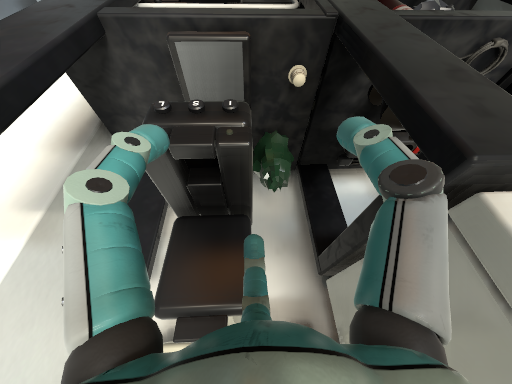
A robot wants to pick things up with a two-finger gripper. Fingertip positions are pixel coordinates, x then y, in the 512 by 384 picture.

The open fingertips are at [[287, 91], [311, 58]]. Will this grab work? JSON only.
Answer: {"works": true}

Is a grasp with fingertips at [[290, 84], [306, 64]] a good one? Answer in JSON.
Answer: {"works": true}

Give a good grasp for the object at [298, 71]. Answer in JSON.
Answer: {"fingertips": [[288, 87], [309, 61]]}

